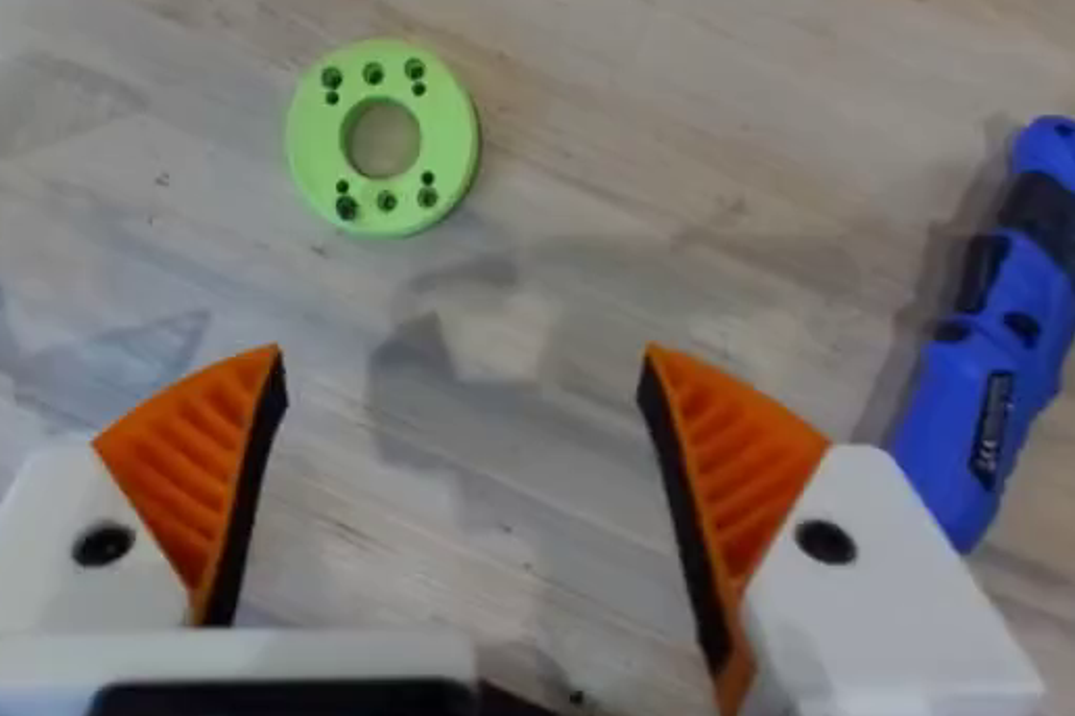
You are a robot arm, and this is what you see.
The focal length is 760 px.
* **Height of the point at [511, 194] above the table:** 0.0 centimeters
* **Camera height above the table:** 37.7 centimeters
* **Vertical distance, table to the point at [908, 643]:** 29.9 centimeters
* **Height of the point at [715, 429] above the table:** 26.2 centimeters
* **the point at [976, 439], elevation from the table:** 4.1 centimeters
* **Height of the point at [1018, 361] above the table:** 3.8 centimeters
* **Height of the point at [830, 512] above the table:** 28.2 centimeters
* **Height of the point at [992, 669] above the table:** 30.2 centimeters
